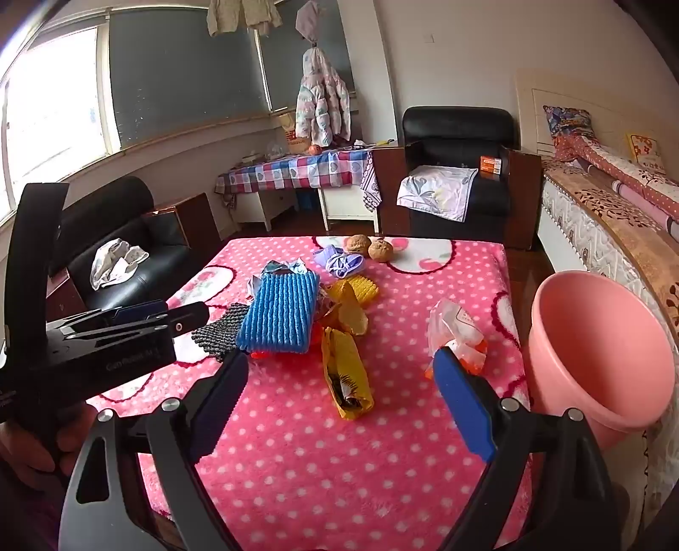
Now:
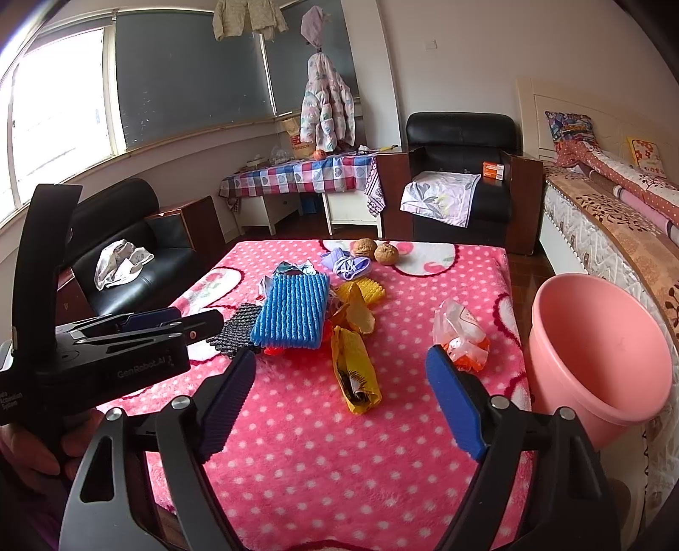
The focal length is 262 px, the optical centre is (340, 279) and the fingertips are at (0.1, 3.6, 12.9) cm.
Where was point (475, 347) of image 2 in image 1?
[472, 350]
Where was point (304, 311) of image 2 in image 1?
[291, 313]
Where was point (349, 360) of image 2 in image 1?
[340, 363]
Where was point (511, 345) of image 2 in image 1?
[510, 346]
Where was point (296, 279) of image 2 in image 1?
[284, 279]
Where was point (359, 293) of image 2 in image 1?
[352, 292]
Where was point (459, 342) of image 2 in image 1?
[455, 345]
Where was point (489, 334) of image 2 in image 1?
[486, 335]
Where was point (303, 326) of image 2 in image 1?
[289, 329]
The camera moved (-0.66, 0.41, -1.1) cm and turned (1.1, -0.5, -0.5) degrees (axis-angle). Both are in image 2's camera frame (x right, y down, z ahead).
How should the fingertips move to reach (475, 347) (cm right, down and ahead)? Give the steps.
Match in image 1: (472, 350)
Lens distortion: noticeable, but triangulation still works here
With the camera's turn undone = (472, 350) rotated by (-1.1, 0.5, 0.5) degrees = (475, 357)
Shift in y = 357 - 347 = 10 px
Pixels from centre = 357 - 279 = 78 px
Depth = (focal length * move down - pixels from centre * move ahead) / shift = (262 * 0.41 - 78 * (-1.1)) / 10 = (107.42 - (-85.8)) / 10 = 193.22 / 10 = 19.3 cm
Right of the camera ≈ 11.2 cm
Down from the camera ≈ 5.7 cm
From the fingertips = (right, down, depth) - fingertips = (11.2, 5.7, 19.3) - (0.1, 3.6, 12.9) = (11.1, 2.1, 6.4) cm
Between the fingers? no
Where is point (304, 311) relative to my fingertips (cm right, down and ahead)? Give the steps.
Match in image 1: (291, 313)
Lens distortion: small
With the camera's turn undone = (291, 313) rotated by (-1.1, 0.5, 0.5) degrees = (293, 318)
Shift in x = 293 - 304 = -11 px
Pixels from centre = 293 - 340 = -47 px
Depth = (focal length * move right - pixels from centre * move ahead) / shift = (262 * (-0.66) - (-47) * (-1.1)) / (-11) = (-172.92 - 51.7) / (-11) = -224.62 / (-11) = 20.4 cm
Right of the camera = (x - centre x) * depth / focal length = (304 - 340) * 20.4 / 262 = -2.8 cm
Down from the camera = (y - centre y) * depth / focal length = (311 - 279) * 20.4 / 262 = 2.5 cm
From the fingertips = (right, down, depth) - fingertips = (-2.8, 2.5, 20.4) - (0.1, 3.6, 12.9) = (-2.9, -1.1, 7.5) cm
Between the fingers? no
